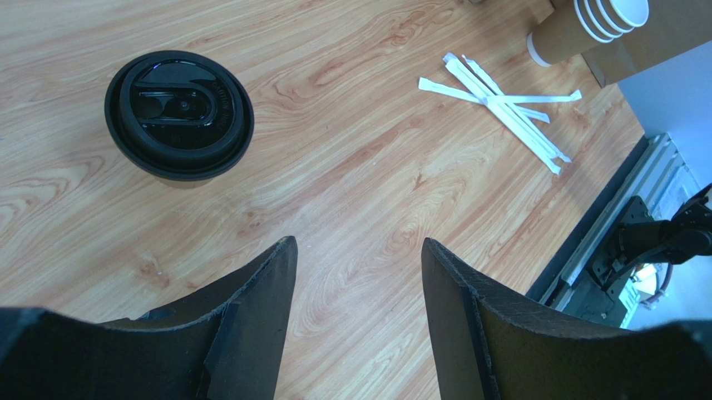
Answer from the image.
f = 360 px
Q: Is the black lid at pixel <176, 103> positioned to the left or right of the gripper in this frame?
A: Left for the black lid at pixel <176, 103>.
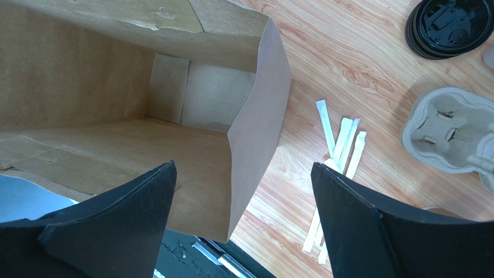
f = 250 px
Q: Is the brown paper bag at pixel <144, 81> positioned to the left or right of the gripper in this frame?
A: Left for the brown paper bag at pixel <144, 81>.
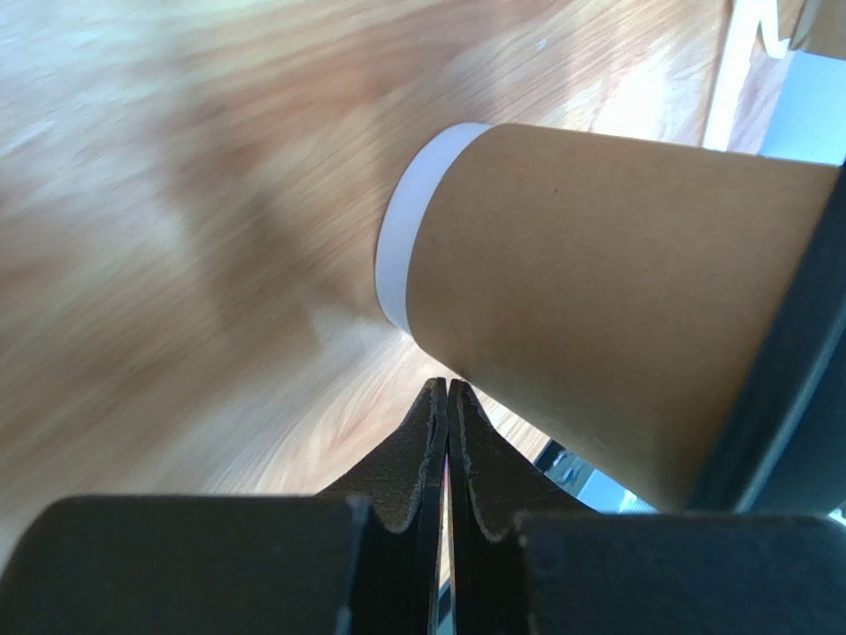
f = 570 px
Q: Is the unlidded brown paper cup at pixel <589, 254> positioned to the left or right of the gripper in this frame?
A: Right for the unlidded brown paper cup at pixel <589, 254>.
